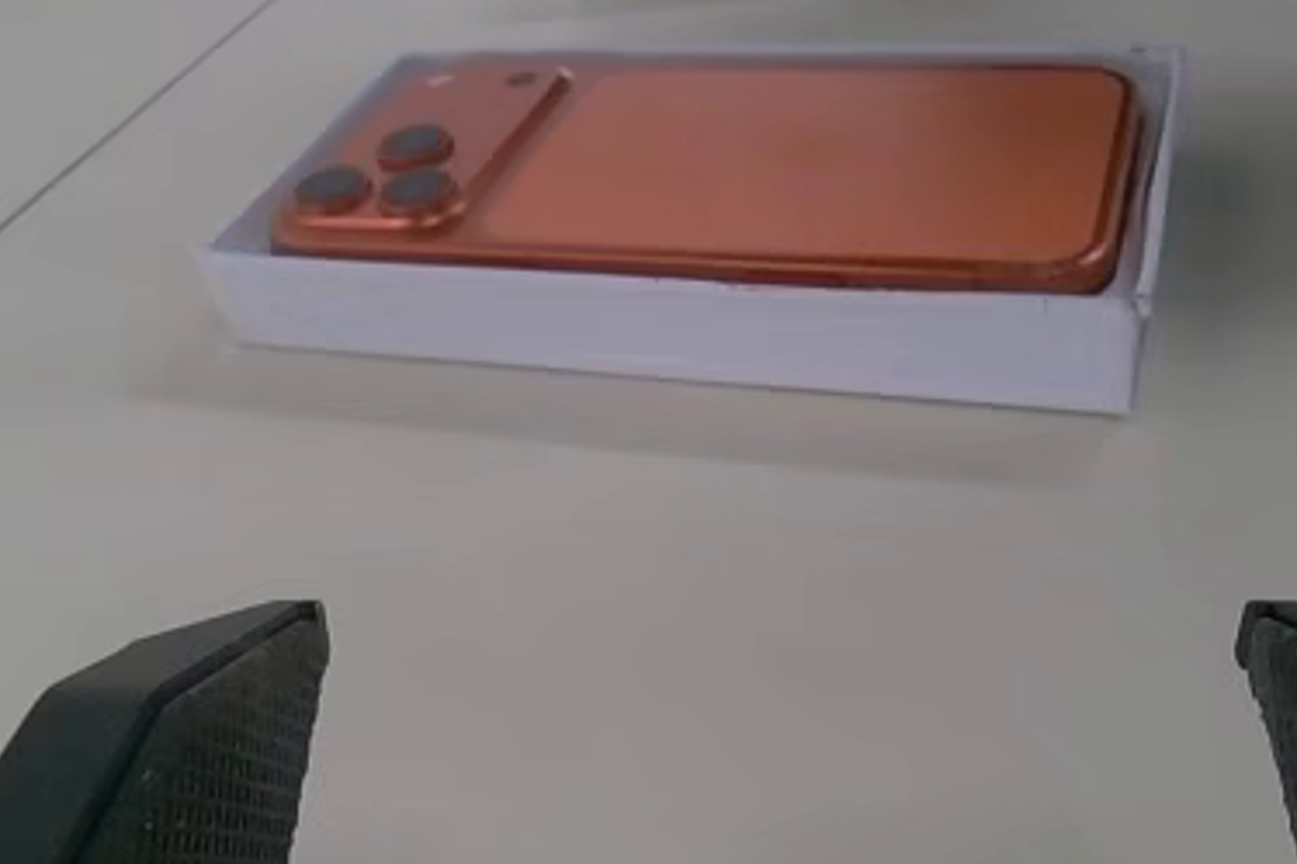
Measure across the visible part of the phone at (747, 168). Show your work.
Real span ≈ 15.9 cm
Endpoints: (308, 155), (1133, 180)
Span in the image = sqrt((1133 - 308)^2 + (180 - 155)^2) = 825 px
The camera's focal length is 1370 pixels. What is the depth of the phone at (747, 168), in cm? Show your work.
Distance from the camera = focal length * real span / span in the image = 1370 * 15.9 / 825 = 26.4 cm
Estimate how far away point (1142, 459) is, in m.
0.203
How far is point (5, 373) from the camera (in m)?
0.276
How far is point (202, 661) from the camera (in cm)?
8.1
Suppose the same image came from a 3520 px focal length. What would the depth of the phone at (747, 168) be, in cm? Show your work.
Distance from the camera = focal length * real span / span in the image = 3520 * 15.9 / 825 = 67.8 cm
